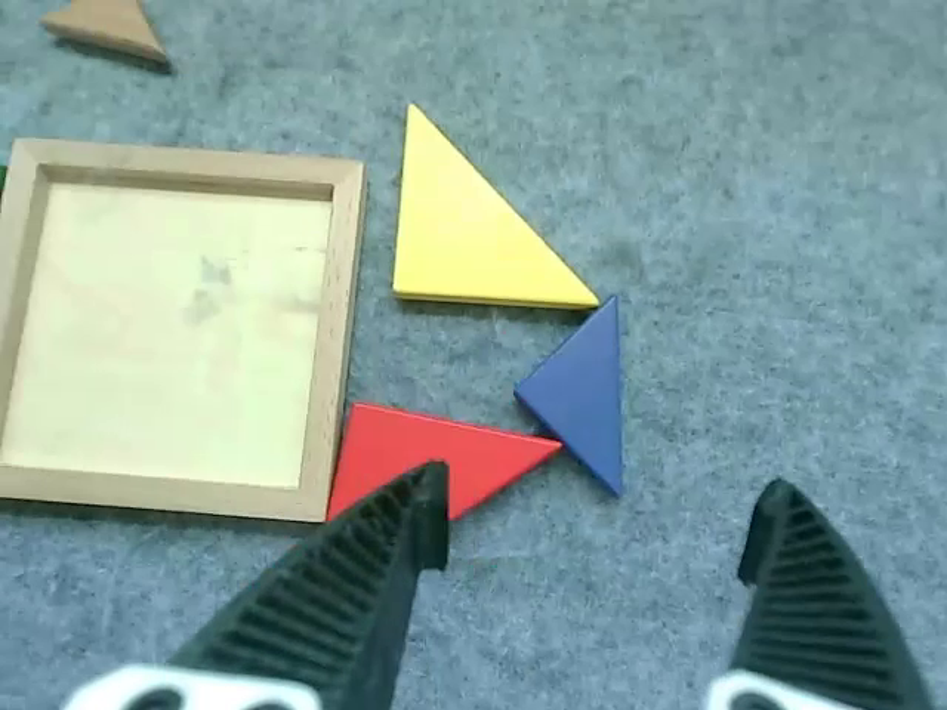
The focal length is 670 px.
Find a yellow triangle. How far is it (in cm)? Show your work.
Pixel: (468, 250)
Opposite edges: (405, 298), (506, 202)
Size in pixels = √((506 - 405)² + (298 - 202)²) = 139 px
Physical size ≈ 4.8 cm
Depth = focal length · physical size / size in pixels = 670 · 4.8 / 139 = 23.1 cm
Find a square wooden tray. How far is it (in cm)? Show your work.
Pixel: (179, 280)
Opposite edges: (159, 508), (186, 149)
Size in pixels = √((186 - 159)² + (508 - 149)²) = 360 px
Physical size ≈ 12.1 cm
Depth = focal length · physical size / size in pixels = 670 · 12.1 / 360 = 22.5 cm
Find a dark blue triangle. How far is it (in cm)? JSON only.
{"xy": [573, 391], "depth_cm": 21.8}
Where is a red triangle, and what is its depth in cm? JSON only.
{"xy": [389, 440], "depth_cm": 21.3}
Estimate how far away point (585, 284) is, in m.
0.232
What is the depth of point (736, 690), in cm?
7.3
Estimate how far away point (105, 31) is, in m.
0.238
